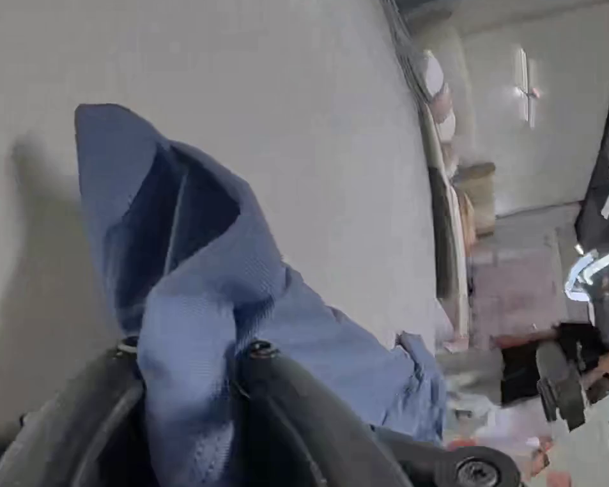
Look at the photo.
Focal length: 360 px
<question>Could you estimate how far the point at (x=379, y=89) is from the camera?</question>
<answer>Maybe 28.1 inches.</answer>
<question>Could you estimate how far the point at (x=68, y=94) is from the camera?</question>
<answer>Maybe 4.5 inches.</answer>
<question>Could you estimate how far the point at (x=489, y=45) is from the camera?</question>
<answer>Maybe 113.3 inches.</answer>
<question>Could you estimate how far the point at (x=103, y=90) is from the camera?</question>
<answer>Maybe 5.2 inches.</answer>
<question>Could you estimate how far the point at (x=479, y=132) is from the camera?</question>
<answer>Maybe 154.9 inches.</answer>
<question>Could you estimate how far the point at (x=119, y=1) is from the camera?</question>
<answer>Maybe 5.4 inches.</answer>
